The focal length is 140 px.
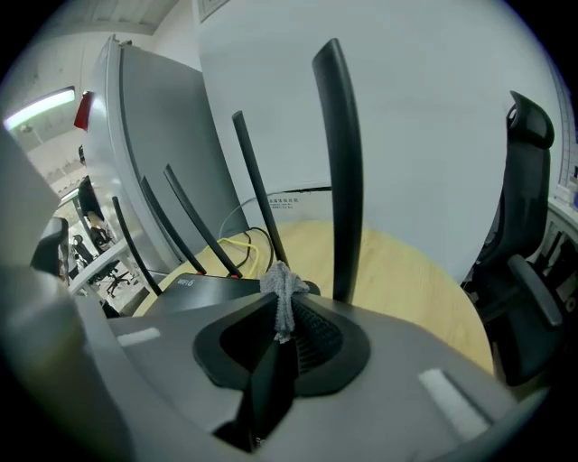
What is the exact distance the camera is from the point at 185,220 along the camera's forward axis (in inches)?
15.52

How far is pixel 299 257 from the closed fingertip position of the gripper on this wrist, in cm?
14.6

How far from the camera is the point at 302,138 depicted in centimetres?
29.8

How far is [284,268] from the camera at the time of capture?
0.113 metres

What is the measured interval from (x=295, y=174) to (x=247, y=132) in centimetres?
27.0

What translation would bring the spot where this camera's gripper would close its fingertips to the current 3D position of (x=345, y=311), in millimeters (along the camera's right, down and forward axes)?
(41, -4, -38)

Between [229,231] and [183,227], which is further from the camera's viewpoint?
[229,231]

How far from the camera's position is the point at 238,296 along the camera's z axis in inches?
5.60

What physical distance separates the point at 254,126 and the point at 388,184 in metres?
0.382

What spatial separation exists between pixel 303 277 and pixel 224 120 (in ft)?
1.613

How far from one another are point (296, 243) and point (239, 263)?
0.126 meters

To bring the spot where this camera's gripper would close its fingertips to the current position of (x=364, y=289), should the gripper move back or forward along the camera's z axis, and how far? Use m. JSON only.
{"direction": "forward", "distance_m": 0.053}

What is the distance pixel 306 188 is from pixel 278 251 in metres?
0.259

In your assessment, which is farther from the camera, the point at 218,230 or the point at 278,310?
the point at 218,230

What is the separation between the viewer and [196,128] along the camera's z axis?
420 mm

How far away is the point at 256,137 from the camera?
33.7 cm

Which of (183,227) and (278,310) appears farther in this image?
(183,227)

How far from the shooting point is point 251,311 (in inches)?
2.79

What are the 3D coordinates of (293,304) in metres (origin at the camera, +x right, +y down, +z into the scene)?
(0.004, 0.059, 0.096)

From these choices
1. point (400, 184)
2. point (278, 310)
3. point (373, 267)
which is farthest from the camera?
point (400, 184)

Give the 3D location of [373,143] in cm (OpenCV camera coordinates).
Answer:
(18.9, -18.8, 24.3)

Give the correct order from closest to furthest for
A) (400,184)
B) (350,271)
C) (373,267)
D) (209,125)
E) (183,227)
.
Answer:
(350,271) → (373,267) → (400,184) → (183,227) → (209,125)

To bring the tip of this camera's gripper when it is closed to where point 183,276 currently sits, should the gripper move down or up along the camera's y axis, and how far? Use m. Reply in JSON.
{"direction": "down", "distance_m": 0.030}

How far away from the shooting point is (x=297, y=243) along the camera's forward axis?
0.960 ft

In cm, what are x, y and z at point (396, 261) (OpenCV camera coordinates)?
(17.4, 5.3, 18.0)

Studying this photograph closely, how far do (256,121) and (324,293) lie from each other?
428mm

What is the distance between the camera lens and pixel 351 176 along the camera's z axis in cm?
4.5
